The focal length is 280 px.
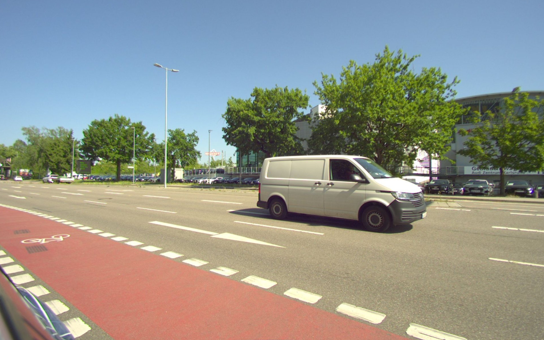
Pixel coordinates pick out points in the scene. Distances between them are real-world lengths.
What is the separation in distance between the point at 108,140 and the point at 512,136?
193 feet

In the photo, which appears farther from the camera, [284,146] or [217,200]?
[284,146]

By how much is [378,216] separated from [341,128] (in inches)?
754

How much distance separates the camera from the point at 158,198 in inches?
689

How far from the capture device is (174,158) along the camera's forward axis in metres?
43.4

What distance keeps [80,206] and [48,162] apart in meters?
83.6

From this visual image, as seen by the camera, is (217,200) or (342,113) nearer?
(217,200)

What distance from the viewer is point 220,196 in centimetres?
1836

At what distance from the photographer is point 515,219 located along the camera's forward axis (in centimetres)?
872

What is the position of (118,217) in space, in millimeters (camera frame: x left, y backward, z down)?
(5322, -9754, 1602)

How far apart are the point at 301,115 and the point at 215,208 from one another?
69.6 feet

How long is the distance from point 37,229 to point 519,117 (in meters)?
25.3

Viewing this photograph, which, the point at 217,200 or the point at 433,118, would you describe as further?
the point at 433,118

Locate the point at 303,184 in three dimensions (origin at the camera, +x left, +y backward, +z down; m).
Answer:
(-0.91, -8.13, 0.41)

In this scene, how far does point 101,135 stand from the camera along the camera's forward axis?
5483 centimetres

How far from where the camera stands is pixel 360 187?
7.14m

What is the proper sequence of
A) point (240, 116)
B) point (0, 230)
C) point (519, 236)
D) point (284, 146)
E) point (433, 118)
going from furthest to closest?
point (284, 146)
point (240, 116)
point (433, 118)
point (0, 230)
point (519, 236)

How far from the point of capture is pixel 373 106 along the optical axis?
21.6 meters

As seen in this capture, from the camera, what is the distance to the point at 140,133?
2271 inches

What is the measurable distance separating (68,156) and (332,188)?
8720 centimetres

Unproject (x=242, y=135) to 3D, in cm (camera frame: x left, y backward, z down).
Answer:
(307, -2979, -349)

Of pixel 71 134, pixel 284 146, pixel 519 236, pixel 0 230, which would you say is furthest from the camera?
pixel 71 134

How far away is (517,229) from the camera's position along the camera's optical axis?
7347mm
